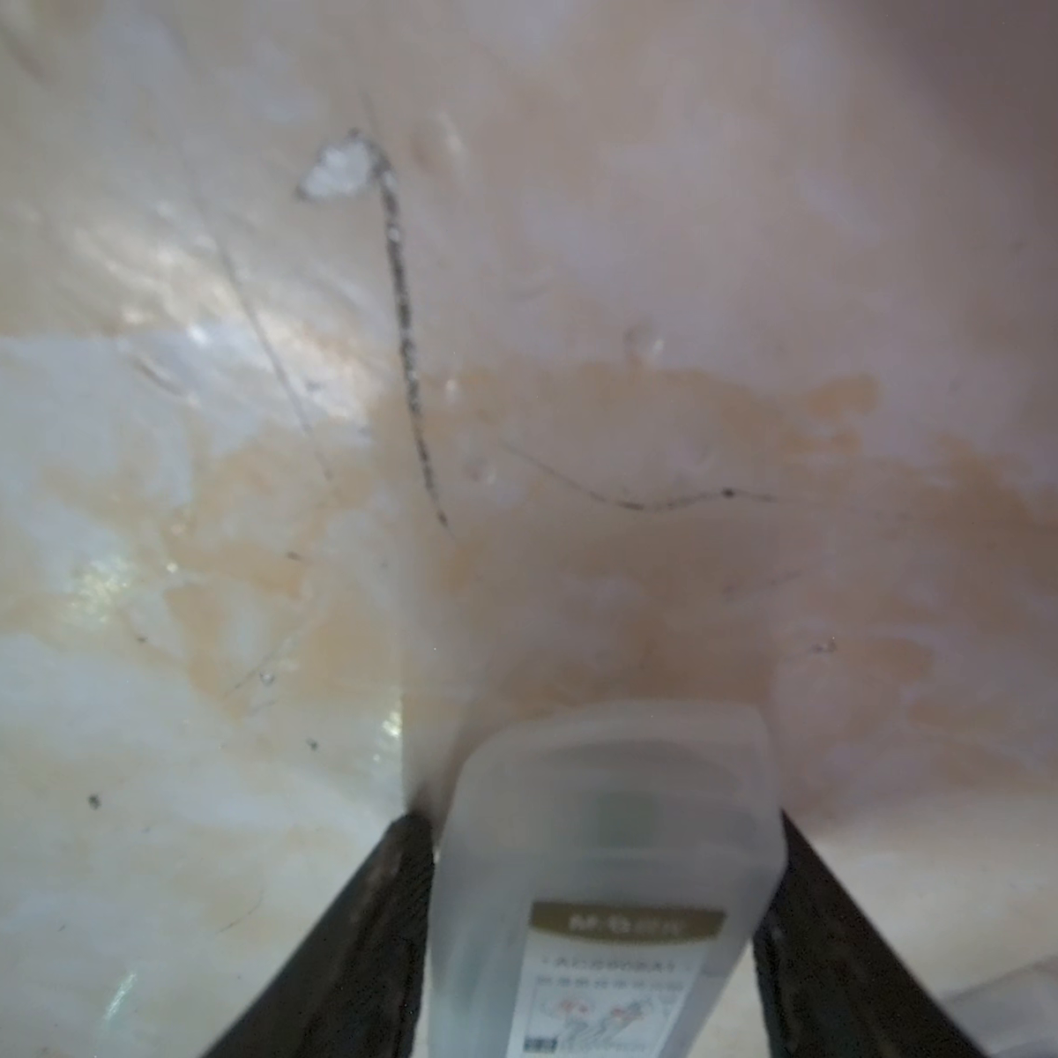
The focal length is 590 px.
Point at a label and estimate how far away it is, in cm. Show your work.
Location: (613, 964)
Endpoints: (520, 979), (691, 987)
Size in pixels = √((691 − 520)² + (987 − 979)²) = 171 px
True size ≈ 2.4 cm
Distance from the camera = focal length × true size ÷ size in pixels = 590 × 2.4 ÷ 171 = 8.3 cm
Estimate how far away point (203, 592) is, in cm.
7.3
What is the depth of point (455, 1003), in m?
0.088
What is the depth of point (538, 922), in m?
0.077
